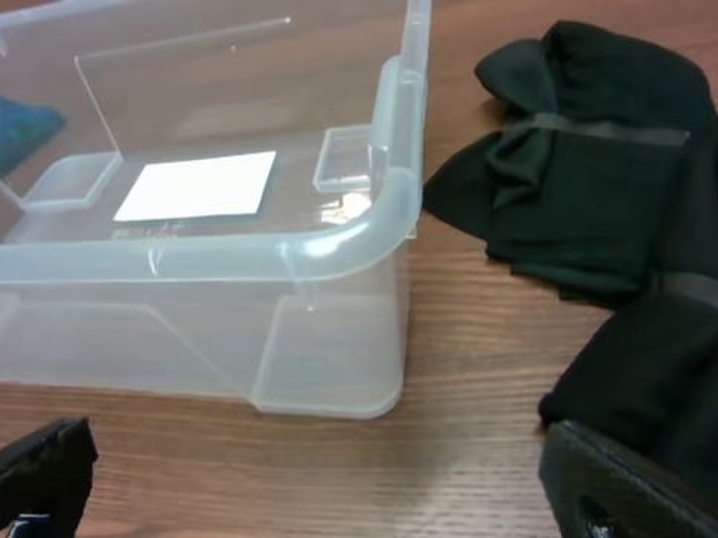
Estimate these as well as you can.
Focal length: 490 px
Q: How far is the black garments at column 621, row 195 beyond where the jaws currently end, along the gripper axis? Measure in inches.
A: 7.0 in
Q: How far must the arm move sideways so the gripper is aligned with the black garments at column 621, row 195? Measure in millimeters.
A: 160 mm right
